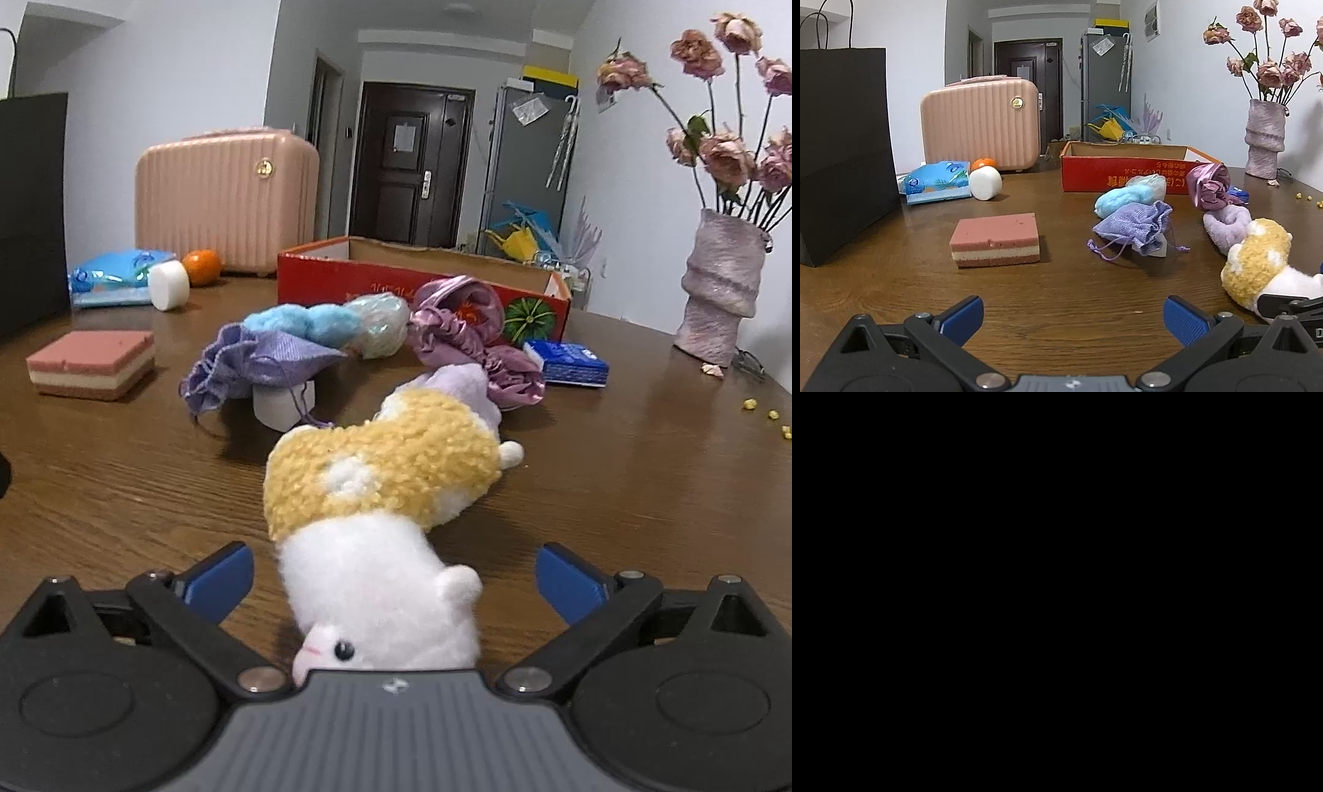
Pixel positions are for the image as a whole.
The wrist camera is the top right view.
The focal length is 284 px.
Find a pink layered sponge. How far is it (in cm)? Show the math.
Pixel: (997, 238)
Endpoints: (949, 245), (1039, 237)
Span in pixels = √((1039 − 949)² + (245 − 237)²) = 90 px
Real span ≈ 9.9 cm
Depth = focal length × real span ÷ span in pixels = 284 × 9.9 ÷ 90 = 31.2 cm
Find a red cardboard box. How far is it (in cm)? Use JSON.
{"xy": [1133, 164], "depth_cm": 51.3}
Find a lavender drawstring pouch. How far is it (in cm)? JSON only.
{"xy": [1133, 227], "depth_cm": 28.5}
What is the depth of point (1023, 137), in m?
0.653
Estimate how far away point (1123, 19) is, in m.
2.759
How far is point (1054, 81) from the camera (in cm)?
439.2
